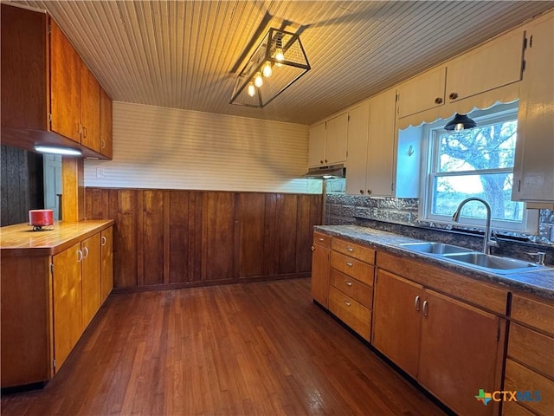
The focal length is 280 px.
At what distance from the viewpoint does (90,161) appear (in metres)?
3.34

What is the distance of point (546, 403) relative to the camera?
1.21 meters

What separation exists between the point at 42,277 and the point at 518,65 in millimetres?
3206

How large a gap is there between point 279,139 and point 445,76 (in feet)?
7.92

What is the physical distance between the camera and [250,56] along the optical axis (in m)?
2.18

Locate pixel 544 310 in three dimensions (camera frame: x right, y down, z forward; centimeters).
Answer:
(119, 45, 122)

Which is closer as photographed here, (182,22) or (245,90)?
(182,22)

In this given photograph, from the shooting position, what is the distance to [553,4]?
149cm

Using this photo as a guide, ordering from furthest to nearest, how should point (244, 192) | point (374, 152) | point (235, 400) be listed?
point (244, 192)
point (374, 152)
point (235, 400)

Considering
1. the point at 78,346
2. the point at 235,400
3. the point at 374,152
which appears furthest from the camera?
the point at 374,152

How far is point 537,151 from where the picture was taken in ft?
5.14

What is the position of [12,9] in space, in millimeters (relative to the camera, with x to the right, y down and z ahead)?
(-1557, -1165, 1620)

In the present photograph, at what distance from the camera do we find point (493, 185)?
217 centimetres

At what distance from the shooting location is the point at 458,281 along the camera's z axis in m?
1.60

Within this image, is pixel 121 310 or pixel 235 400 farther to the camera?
pixel 121 310

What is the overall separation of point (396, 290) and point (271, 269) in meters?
2.34

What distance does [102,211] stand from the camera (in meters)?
3.37

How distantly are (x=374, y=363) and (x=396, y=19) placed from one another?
242cm

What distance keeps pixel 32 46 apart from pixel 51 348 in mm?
1890

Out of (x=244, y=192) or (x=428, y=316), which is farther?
(x=244, y=192)

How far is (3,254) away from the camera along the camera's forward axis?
1656 mm

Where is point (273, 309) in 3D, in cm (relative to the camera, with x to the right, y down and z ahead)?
(-3, 115, 310)

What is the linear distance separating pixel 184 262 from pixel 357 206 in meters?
2.41
